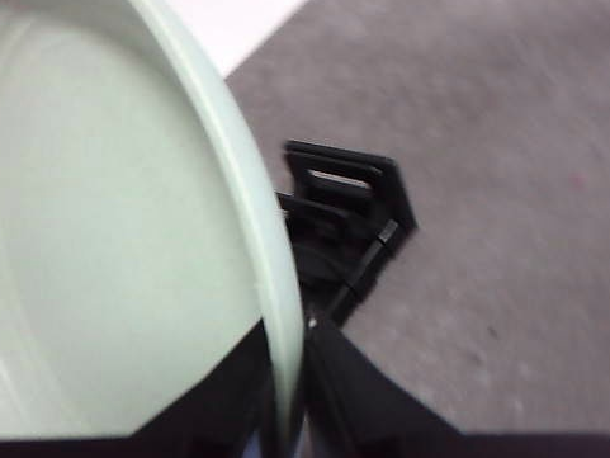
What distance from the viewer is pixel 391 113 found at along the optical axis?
64.2 cm

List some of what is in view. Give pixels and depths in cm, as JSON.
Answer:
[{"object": "rack", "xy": [349, 190], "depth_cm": 50.2}]

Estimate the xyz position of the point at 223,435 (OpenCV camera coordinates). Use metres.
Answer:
(-0.011, 0.028, 0.079)

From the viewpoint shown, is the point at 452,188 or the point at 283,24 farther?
the point at 283,24

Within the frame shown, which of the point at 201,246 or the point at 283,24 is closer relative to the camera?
the point at 201,246

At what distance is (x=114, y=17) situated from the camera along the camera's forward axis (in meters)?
0.143

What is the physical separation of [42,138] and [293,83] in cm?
61.8

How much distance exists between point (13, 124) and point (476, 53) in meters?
0.580

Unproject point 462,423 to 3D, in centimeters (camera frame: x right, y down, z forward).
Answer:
(10.0, 12.3, 37.3)

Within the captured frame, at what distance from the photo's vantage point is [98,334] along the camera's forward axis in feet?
0.618

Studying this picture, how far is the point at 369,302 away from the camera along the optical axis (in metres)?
0.468

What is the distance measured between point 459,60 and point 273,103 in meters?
0.239

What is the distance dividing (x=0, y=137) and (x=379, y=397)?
0.540ft

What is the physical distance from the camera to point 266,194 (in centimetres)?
10.2

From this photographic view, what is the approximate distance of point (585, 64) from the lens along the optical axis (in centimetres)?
57.6

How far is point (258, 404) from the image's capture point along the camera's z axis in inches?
3.56

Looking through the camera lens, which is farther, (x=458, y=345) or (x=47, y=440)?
(x=458, y=345)

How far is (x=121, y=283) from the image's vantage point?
175 mm
